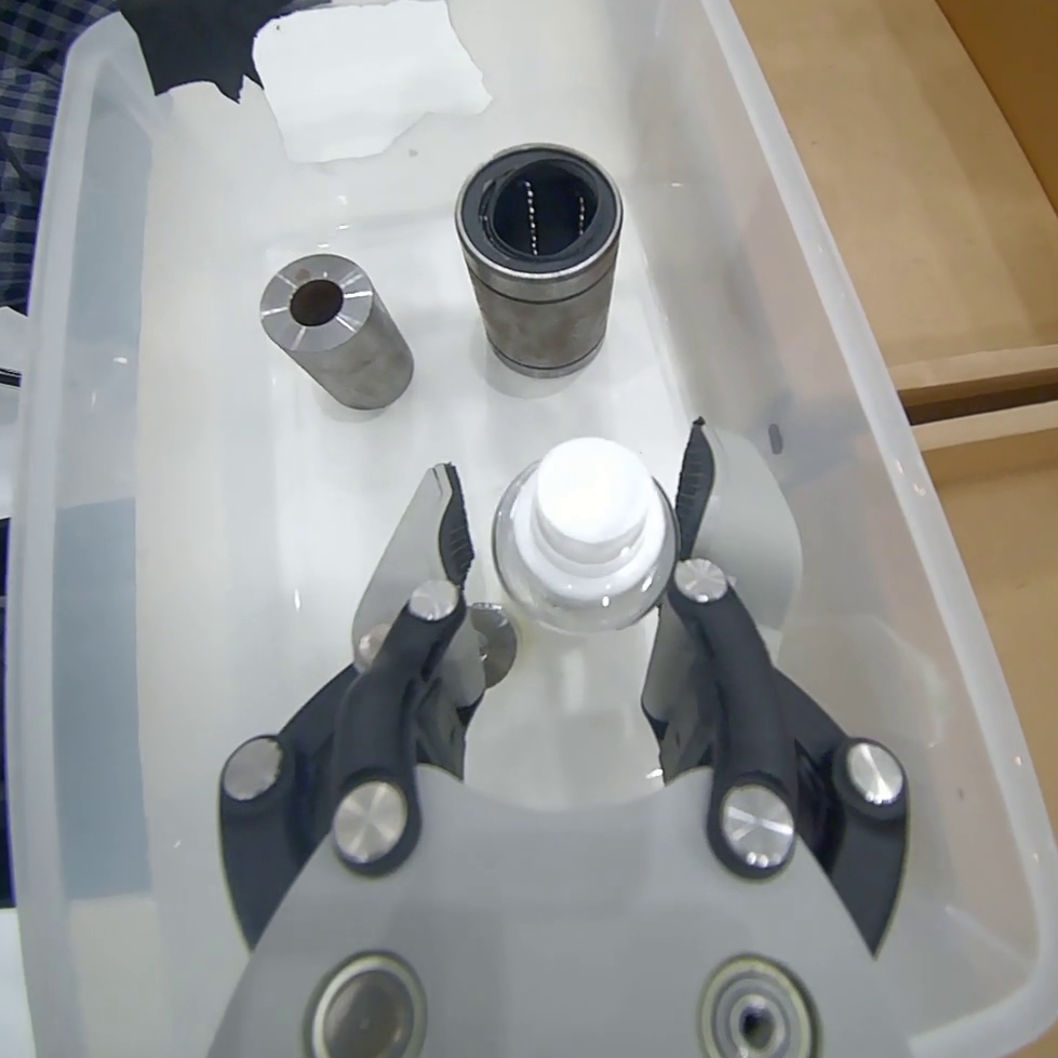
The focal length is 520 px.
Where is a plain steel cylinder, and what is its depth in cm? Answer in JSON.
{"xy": [335, 334], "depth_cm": 16.8}
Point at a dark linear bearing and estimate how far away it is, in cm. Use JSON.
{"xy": [540, 266], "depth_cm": 15.3}
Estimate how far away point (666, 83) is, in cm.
18.2
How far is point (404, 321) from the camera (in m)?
0.23
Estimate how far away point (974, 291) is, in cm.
23.1
